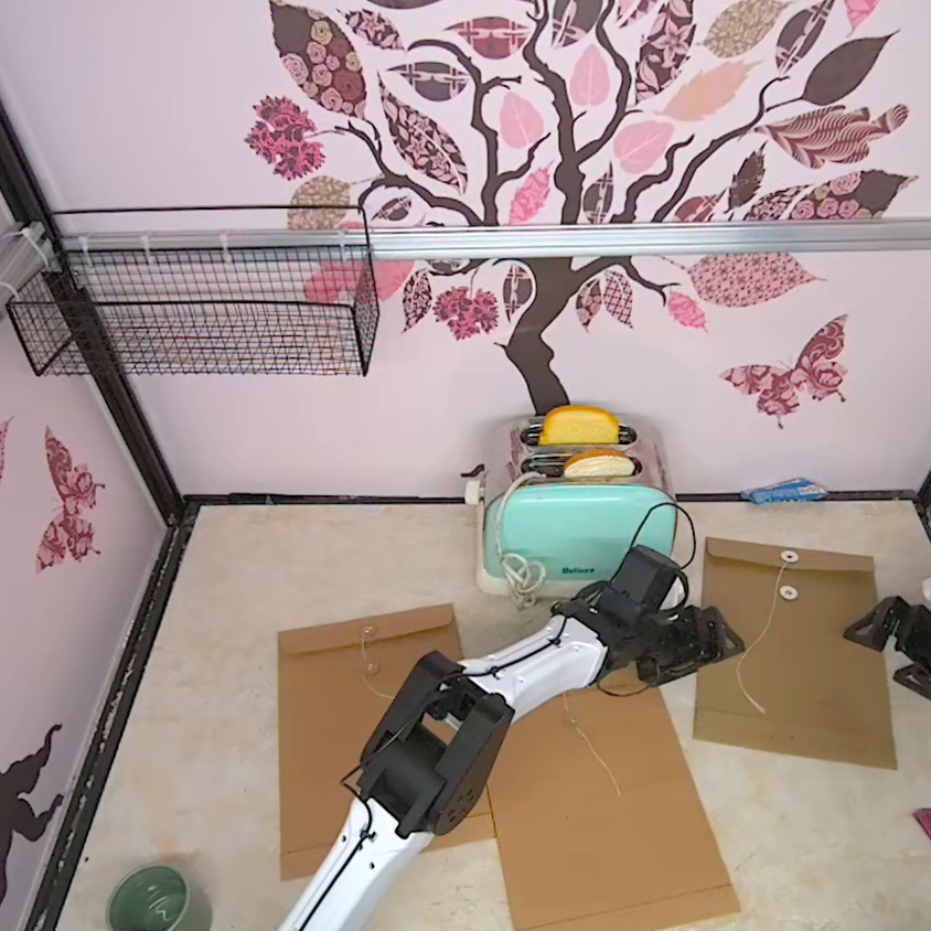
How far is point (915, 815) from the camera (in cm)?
90.7
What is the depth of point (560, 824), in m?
0.906
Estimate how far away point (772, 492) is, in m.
1.231
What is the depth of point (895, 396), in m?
1.144
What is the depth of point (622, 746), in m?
0.960
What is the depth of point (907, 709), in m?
1.012
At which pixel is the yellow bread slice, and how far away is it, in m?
(563, 426), 1.044 m
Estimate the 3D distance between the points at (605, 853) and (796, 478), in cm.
67.5
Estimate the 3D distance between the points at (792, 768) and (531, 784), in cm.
31.7
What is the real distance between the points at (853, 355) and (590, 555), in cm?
46.4
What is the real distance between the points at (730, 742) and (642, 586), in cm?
26.0
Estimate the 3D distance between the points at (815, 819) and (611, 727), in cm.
25.3
